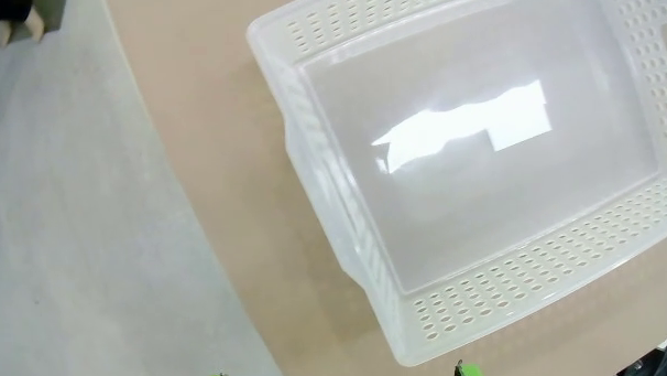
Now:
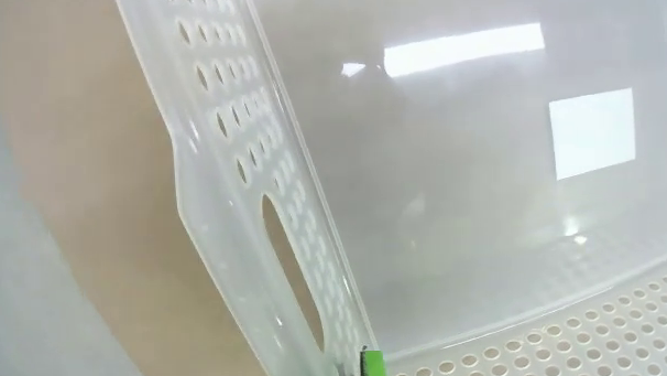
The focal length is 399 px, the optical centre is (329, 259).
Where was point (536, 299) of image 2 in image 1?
[527, 230]
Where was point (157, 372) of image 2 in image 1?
[267, 320]
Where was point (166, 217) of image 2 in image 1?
[282, 195]
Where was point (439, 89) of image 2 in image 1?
[432, 102]
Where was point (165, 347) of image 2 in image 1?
[275, 296]
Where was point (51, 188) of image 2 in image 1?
[200, 183]
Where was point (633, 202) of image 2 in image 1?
[576, 152]
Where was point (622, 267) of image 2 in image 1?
[585, 200]
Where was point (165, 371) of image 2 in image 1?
[274, 318]
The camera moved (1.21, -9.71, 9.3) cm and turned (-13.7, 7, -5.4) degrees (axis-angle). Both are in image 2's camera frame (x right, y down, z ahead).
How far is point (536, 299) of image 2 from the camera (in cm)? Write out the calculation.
In image 1: (527, 230)
Lens distortion: too large to triangulate
Estimated depth ≈ 18.8 cm
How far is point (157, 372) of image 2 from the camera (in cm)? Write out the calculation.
In image 1: (267, 320)
Lens distortion: too large to triangulate
Estimated depth ≈ 21.0 cm
